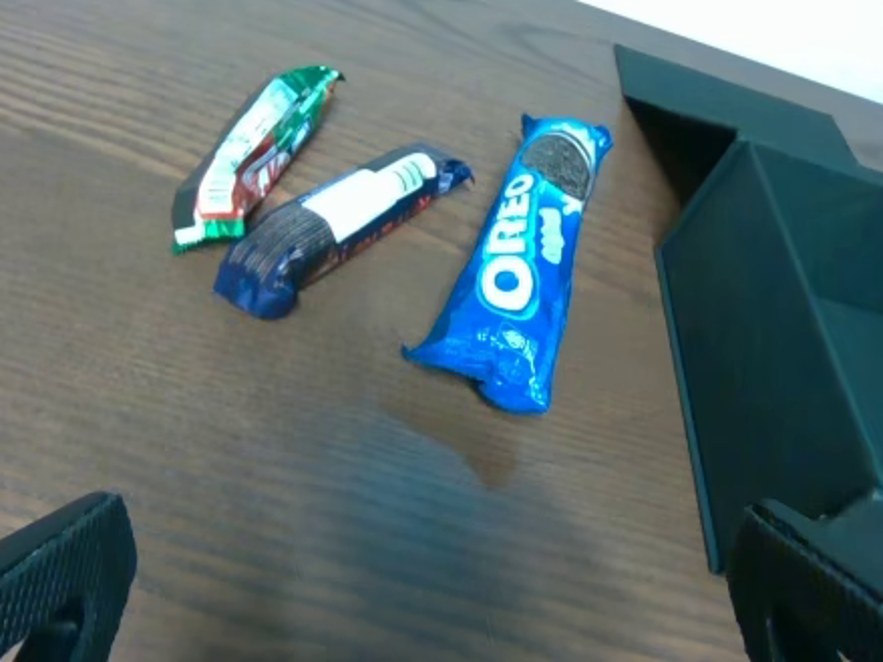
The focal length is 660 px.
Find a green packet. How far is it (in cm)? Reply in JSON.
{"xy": [228, 186], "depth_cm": 26.8}
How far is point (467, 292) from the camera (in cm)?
26.4
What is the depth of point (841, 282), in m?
0.362
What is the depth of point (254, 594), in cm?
20.0
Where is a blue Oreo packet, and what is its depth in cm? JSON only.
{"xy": [491, 343], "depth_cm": 24.8}
